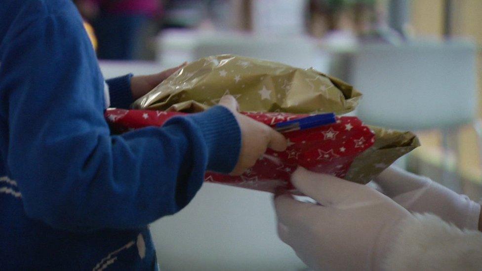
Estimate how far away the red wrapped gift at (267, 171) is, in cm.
152.5
